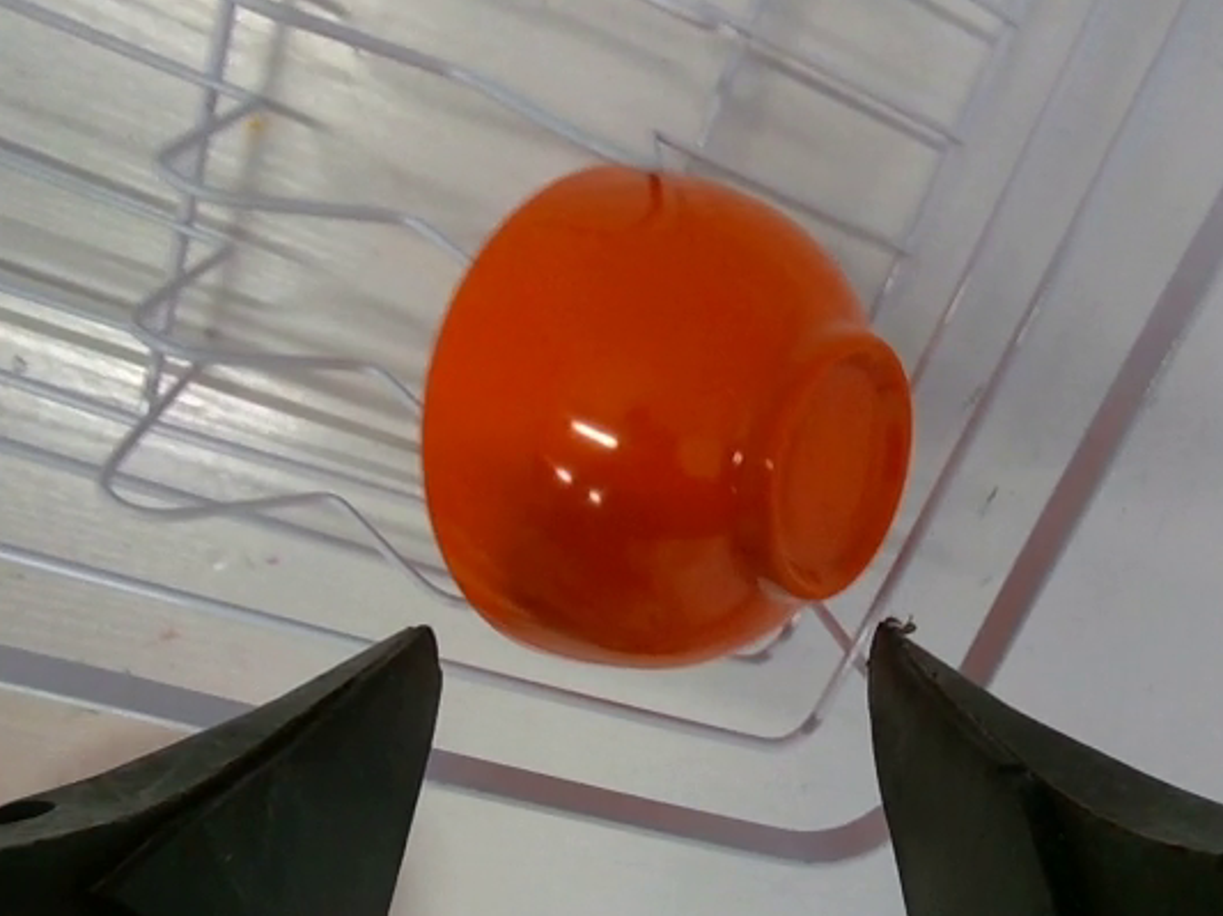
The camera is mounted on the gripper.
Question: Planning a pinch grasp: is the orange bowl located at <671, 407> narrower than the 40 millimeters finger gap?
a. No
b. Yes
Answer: a. No

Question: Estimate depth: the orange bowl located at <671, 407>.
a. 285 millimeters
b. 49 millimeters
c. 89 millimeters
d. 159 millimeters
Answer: d. 159 millimeters

